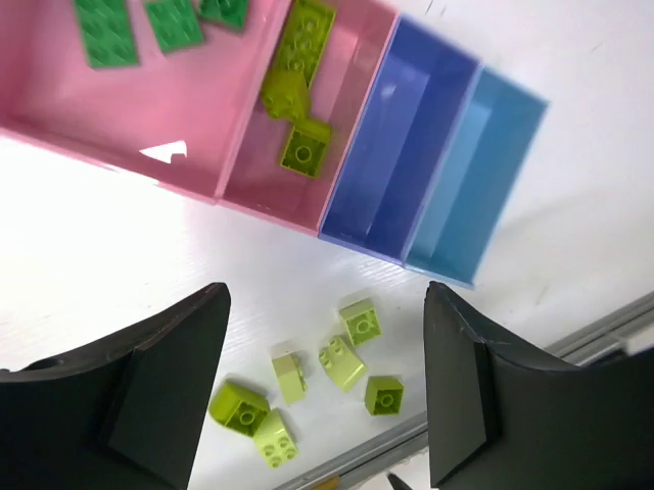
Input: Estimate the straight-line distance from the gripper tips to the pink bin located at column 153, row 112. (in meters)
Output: 0.233 m
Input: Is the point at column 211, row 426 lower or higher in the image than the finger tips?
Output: lower
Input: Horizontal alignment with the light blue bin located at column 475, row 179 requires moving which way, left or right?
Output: right
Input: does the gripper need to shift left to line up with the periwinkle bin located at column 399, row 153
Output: no
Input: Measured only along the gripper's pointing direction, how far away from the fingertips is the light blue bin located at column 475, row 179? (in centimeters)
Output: 21.0 cm
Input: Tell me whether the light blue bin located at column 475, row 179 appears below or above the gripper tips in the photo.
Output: above
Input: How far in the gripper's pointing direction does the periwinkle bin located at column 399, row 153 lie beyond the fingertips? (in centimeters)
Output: 22.1 cm
